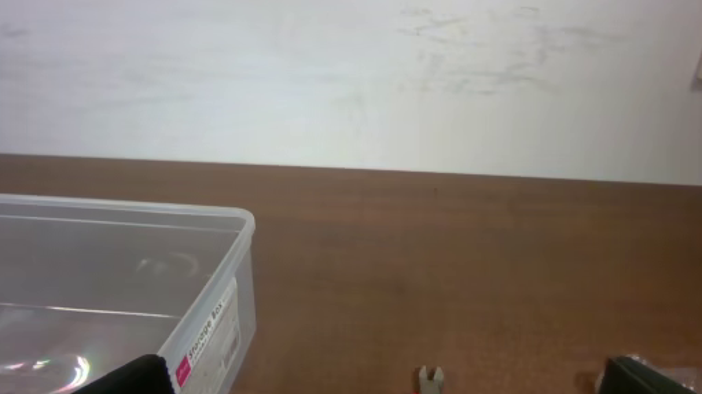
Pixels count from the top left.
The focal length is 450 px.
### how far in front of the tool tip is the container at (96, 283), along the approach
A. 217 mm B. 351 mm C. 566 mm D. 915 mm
A

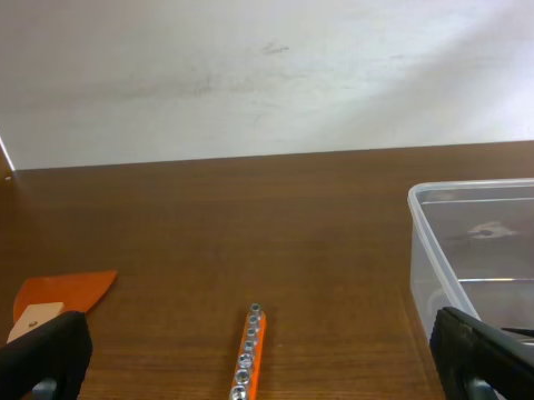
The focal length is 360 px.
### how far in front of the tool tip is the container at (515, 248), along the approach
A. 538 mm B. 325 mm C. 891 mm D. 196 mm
D

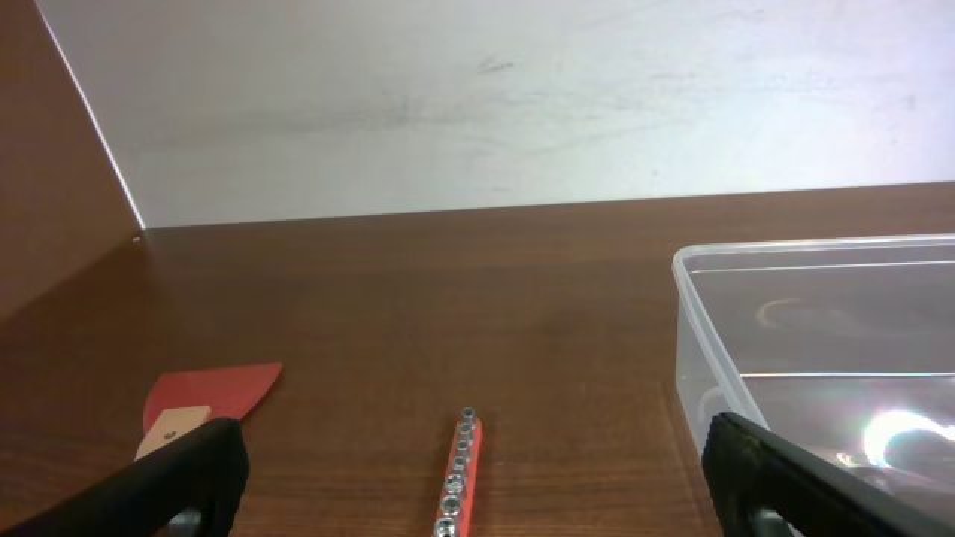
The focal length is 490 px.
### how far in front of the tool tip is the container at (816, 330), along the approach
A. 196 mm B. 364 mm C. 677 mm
A

